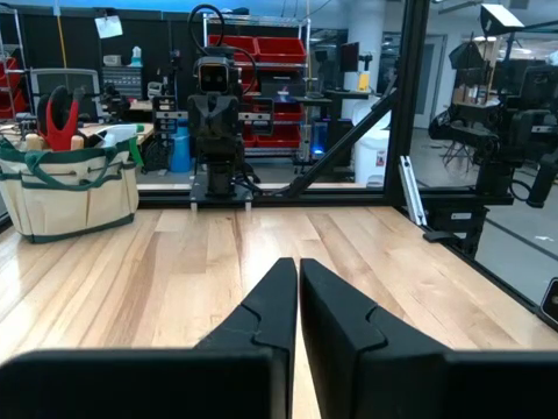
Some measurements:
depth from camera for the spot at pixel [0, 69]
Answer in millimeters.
3941 mm
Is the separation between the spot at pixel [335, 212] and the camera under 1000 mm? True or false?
true
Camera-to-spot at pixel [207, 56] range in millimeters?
610 mm
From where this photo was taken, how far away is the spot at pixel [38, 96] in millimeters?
2701 mm
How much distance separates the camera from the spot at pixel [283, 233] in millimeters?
642 mm
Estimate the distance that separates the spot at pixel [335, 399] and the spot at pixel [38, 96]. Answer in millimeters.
3300 mm
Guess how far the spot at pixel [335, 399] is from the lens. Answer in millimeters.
70 mm
